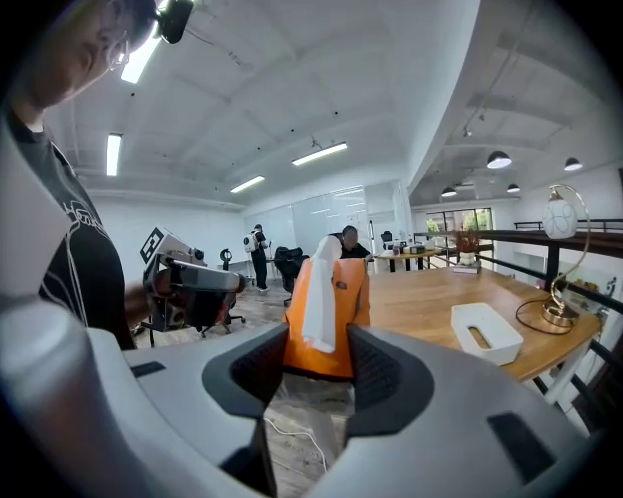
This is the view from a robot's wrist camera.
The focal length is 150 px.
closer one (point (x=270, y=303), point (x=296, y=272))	Point (x=296, y=272).
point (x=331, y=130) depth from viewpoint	3.0 meters.
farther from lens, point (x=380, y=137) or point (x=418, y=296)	Point (x=380, y=137).
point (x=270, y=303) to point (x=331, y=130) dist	4.1 meters.
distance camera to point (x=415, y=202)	5.3 meters.
